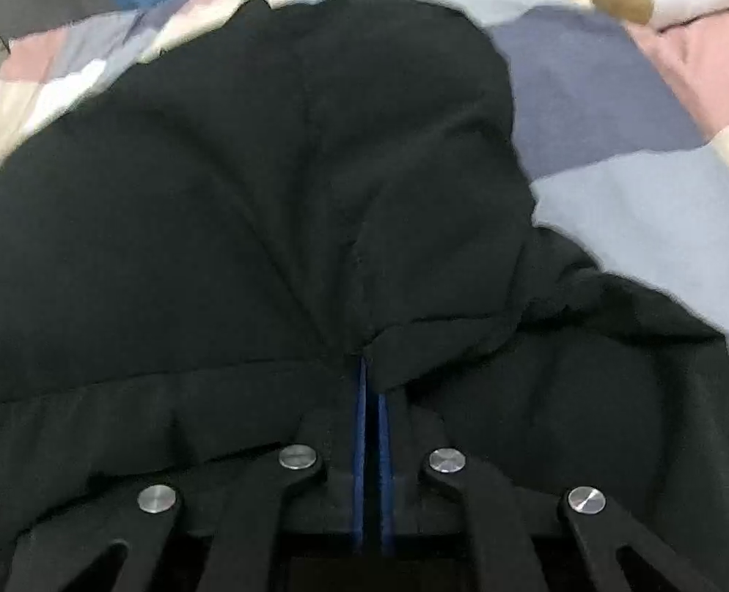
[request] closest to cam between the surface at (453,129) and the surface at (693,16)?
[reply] the surface at (453,129)
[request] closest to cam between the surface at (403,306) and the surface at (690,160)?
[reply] the surface at (403,306)
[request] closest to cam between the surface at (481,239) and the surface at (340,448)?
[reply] the surface at (340,448)
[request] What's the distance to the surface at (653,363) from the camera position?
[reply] approx. 12.7 cm
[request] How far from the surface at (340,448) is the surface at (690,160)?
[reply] approx. 22.5 cm
